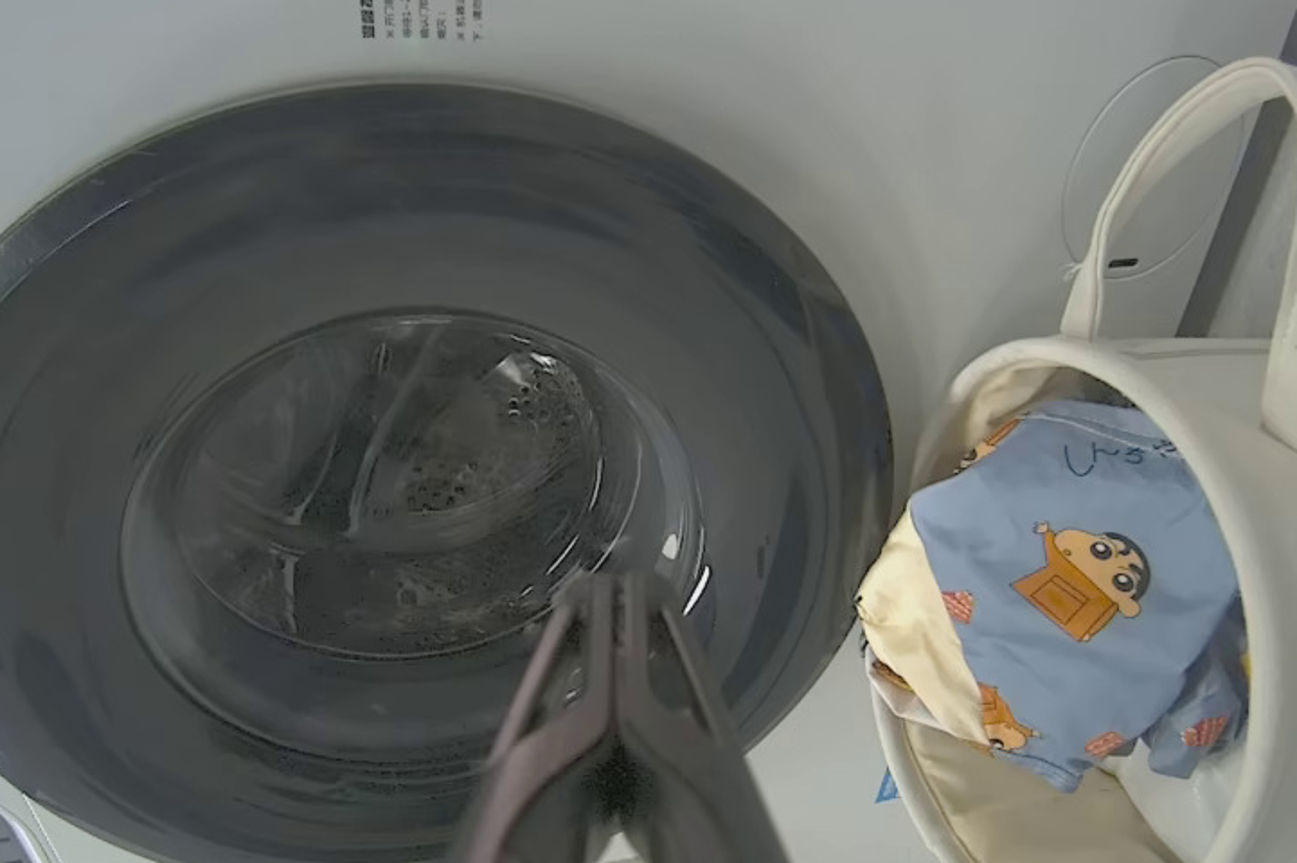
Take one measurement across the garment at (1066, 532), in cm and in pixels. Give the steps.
Actual span ≈ 15.7 cm
Edges: (1028, 412), (1133, 743)
Apparent span = √((1133 − 1028)² + (743 − 412)²) = 347 px
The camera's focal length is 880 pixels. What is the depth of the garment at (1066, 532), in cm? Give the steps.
Depth = focal length × actual span / apparent span = 880 × 15.7 / 347 = 39.8 cm
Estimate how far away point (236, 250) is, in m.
0.339
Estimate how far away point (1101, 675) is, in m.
0.387
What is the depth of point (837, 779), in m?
0.666
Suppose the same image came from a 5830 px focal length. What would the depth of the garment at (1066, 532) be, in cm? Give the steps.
Depth = focal length × actual span / apparent span = 5830 × 15.7 / 347 = 263.8 cm
